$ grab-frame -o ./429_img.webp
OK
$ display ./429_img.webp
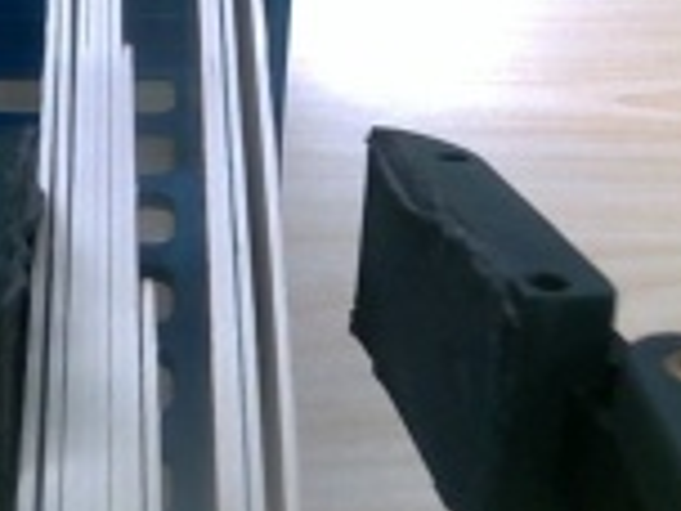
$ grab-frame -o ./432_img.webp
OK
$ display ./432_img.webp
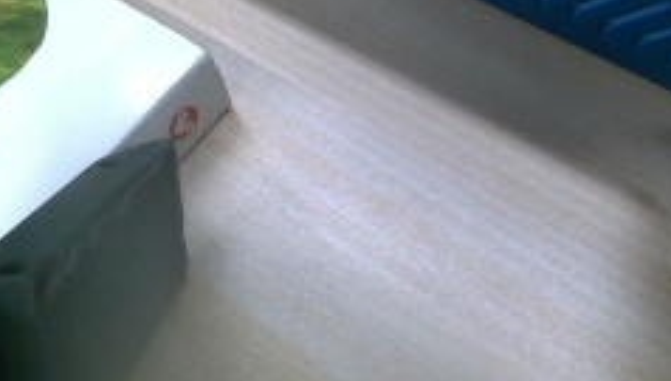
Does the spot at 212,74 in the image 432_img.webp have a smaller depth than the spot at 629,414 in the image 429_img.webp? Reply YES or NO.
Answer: NO
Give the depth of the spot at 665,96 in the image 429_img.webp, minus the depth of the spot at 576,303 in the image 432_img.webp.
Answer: 21.6 centimeters
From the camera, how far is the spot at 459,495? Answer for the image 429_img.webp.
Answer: About 8.5 centimeters
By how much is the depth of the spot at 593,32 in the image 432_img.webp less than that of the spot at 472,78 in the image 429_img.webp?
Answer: 19.9 centimeters
